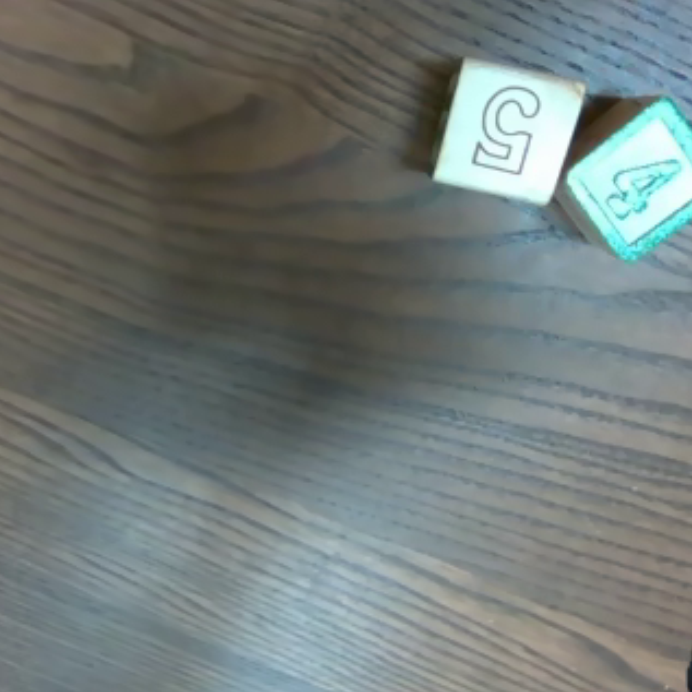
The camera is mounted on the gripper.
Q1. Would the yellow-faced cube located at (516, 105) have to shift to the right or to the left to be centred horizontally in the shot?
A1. left

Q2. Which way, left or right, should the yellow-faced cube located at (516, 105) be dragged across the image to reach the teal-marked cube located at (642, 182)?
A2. right

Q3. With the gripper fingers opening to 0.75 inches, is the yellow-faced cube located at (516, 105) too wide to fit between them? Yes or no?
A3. Yes.

